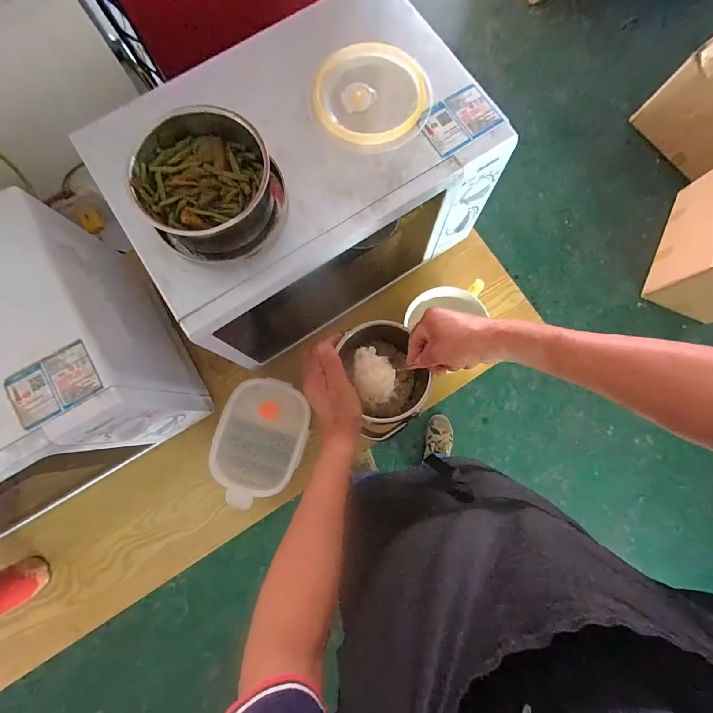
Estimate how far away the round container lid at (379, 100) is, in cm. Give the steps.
Opposite edges: (311, 95), (432, 94)
Actual size ≈ 15.2 cm
Size in pixels = √((432 − 311)² + (95 − 94)²) = 121 px
Focal length ≈ 350 px
Distance from the camera = focal length × actual size ÷ size in pixels = 350 × 15.2 ÷ 121 = 44.0 cm
